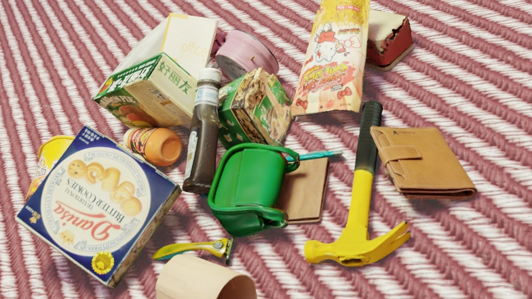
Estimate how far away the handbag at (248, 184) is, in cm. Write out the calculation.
Edges: (248, 142), (248, 235)
Actual size across the view ≈ 13.4 cm
Size in the image = 235 − 142 = 93 px
Focal length ≈ 620 px
Distance = focal length × actual size / size in the image = 620 × 13.4 / 93 = 89.3 cm
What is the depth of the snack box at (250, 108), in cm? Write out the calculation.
Edges: (260, 67), (260, 143)
Actual size across the view ≈ 12.7 cm
Size in the image = 143 − 67 = 76 px
Distance = focal length × actual size / size in the image = 620 × 12.7 / 76 = 103.6 cm
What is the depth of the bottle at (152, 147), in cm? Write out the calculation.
Edges: (123, 143), (182, 143)
Actual size across the view ≈ 10.7 cm
Size in the image = 182 − 123 = 59 px
Distance = focal length × actual size / size in the image = 620 × 10.7 / 59 = 112.4 cm
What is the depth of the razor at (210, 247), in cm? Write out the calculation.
Edges: (153, 254), (230, 257)
Actual size across the view ≈ 11.1 cm
Size in the image = √((230 − 153)² + (257 − 254)²) = 77 px
Distance = focal length × actual size / size in the image = 620 × 11.1 / 77 = 89.4 cm
